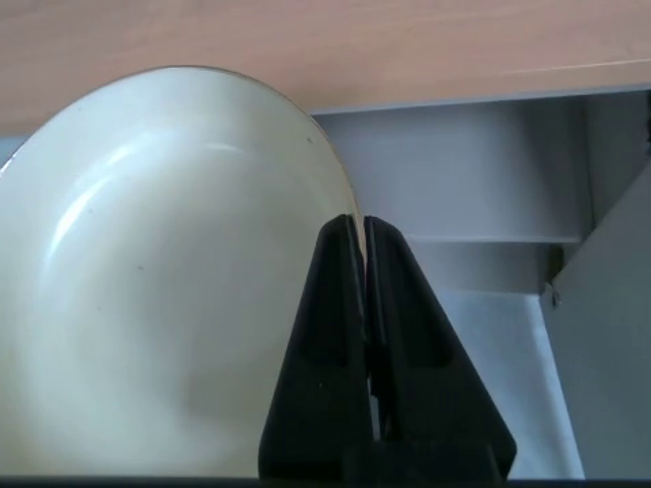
Query: From the camera's point of view, which is nearer: the plate seen at <139, 271> or pixel <494, 373>?
Result: Pretty sure it's the plate seen at <139, 271>.
Query: If you measured from the camera, would pixel <525, 315> or pixel <72, 136> be closer?
Result: Pixel <72, 136>, by the look of it.
Query: How distant is pixel <525, 315> from the plate seen at <139, 271>?
Result: approx 34.9 in
Query: Pixel <194, 31> and pixel <8, 294>: which one is nearer to the camera?
Result: Pixel <8, 294> is nearer.
Query: How far into the scene is pixel <484, 175>, counting from the camera?
Result: The camera is 23.5 in from pixel <484, 175>.
